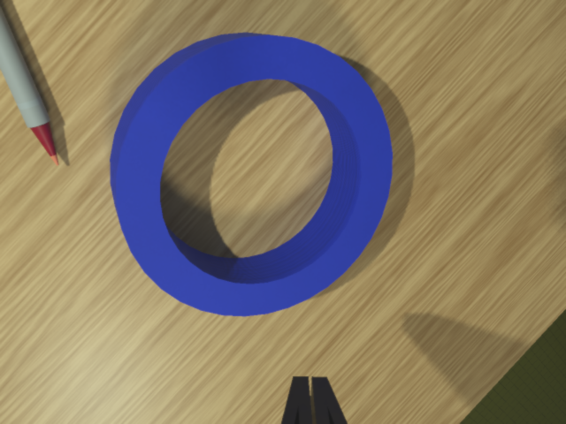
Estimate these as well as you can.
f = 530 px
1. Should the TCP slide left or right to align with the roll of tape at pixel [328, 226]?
Looks like right.
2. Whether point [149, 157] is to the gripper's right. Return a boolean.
false
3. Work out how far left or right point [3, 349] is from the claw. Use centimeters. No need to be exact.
Just about 11 centimeters to the left.
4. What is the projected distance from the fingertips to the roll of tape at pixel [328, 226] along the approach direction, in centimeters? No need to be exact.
8 centimeters in the pointing direction.
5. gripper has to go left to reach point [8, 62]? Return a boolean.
true
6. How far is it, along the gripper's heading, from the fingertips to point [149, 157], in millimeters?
43 millimeters from the fingertips.
